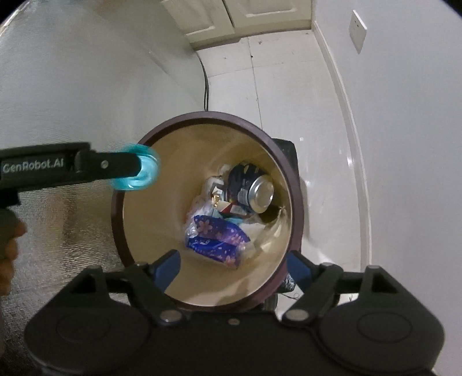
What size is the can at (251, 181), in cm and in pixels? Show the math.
Real span ≈ 7.3 cm
Endpoints: (242, 205), (258, 167)
Apparent span = √((258 − 242)² + (205 − 167)²) = 41 px
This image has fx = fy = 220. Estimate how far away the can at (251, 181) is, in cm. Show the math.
Distance = focal length × real span ÷ apparent span = 220 × 7.3 ÷ 41 = 39.2 cm
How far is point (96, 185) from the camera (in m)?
0.305
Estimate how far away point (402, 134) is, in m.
0.335
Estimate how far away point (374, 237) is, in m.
0.551
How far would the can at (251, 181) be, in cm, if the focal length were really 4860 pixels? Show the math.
Distance = focal length × real span ÷ apparent span = 4860 × 7.3 ÷ 41 = 865.3 cm
